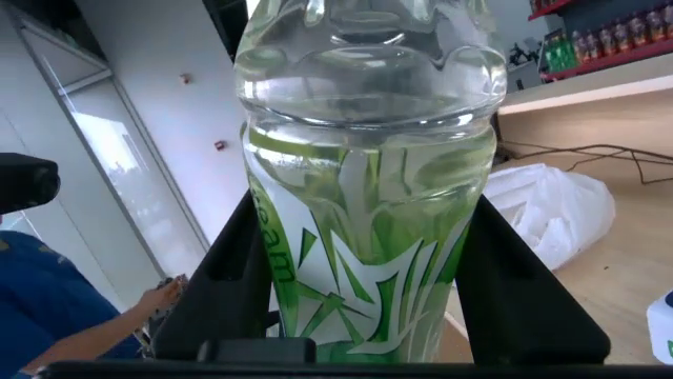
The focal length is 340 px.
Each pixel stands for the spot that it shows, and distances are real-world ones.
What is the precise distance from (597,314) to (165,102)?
374.1 centimetres

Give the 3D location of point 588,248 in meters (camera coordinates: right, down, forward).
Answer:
(0.369, 0.089, 0.495)

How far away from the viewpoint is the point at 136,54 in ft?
10.72

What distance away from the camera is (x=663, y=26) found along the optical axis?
5.185ft

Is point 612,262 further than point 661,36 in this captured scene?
No

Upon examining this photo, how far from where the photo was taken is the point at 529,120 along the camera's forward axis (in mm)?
893

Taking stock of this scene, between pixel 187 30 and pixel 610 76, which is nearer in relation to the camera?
pixel 610 76

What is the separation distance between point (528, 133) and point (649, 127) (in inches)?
11.85

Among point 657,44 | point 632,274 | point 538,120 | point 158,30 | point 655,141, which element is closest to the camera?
point 632,274

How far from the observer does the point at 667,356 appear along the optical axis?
262mm

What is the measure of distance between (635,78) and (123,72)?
3.85 m

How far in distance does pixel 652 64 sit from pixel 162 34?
3.70m

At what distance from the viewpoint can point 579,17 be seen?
2.00 metres

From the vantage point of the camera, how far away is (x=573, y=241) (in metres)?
0.44

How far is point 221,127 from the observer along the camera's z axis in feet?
11.50

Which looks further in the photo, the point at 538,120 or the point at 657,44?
the point at 657,44

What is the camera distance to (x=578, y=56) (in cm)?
183.4

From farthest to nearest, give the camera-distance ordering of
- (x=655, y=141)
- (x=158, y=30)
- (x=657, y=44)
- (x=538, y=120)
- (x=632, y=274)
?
(x=158, y=30) > (x=657, y=44) > (x=538, y=120) > (x=655, y=141) > (x=632, y=274)

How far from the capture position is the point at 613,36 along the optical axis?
5.559ft

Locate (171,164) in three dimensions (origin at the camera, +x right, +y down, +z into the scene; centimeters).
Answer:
(-168.5, -24.1, 351.8)

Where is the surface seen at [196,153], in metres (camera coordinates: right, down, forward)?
(-1.439, -0.361, 3.529)

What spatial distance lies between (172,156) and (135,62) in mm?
951

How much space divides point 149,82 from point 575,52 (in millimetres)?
3485
